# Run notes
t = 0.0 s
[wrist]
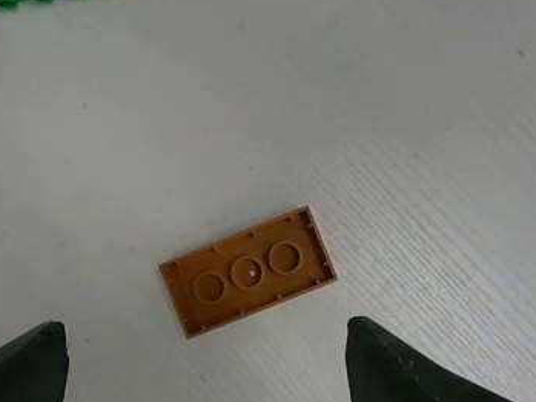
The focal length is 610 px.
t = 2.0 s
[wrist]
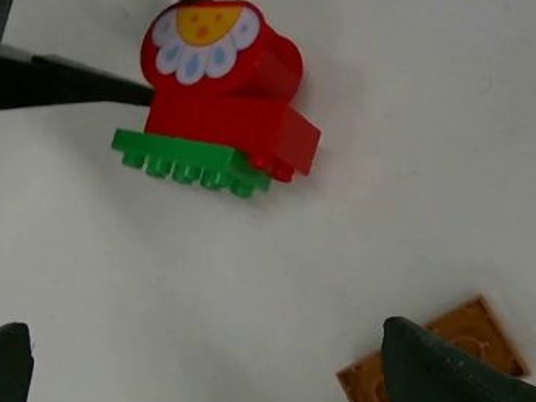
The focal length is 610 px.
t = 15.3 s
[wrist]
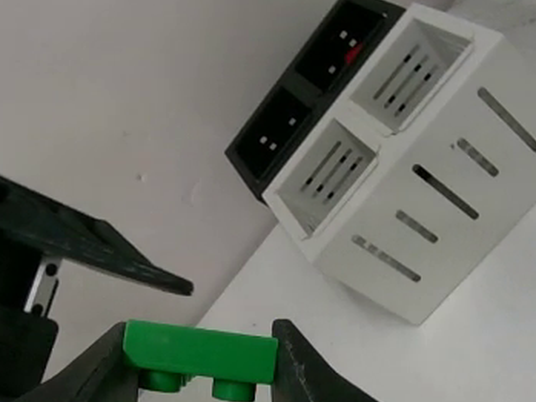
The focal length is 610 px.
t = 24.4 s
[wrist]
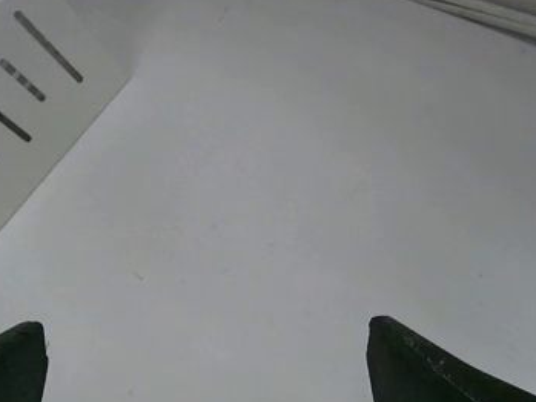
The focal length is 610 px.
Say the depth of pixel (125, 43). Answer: From the viewpoint of this photo, pixel (125, 43) is 534 mm away.
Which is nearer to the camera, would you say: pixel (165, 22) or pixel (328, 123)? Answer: Weighing pixel (165, 22) against pixel (328, 123) for camera distance, the nearer is pixel (328, 123).
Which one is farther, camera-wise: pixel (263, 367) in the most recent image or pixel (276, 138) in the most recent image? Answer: Of pixel (263, 367) in the most recent image and pixel (276, 138) in the most recent image, the one farther from the camera is pixel (276, 138) in the most recent image.
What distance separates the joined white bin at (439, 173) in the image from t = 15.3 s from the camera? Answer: The joined white bin at (439, 173) in the image from t = 15.3 s has a depth from the camera of 422 mm.
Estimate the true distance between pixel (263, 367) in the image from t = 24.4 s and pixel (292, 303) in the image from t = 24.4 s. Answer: The Euclidean distance from pixel (263, 367) in the image from t = 24.4 s to pixel (292, 303) in the image from t = 24.4 s measures 43 mm.
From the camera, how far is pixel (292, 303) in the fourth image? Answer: Measured from the camera, pixel (292, 303) in the fourth image is 374 mm away.
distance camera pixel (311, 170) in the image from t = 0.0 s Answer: The z-distance from the camera to pixel (311, 170) in the image from t = 0.0 s is 255 mm.
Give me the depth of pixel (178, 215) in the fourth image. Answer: In camera coordinates, pixel (178, 215) in the fourth image has a depth of 433 mm.
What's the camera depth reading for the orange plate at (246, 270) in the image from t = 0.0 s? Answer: The orange plate at (246, 270) in the image from t = 0.0 s has a depth from the camera of 242 mm.
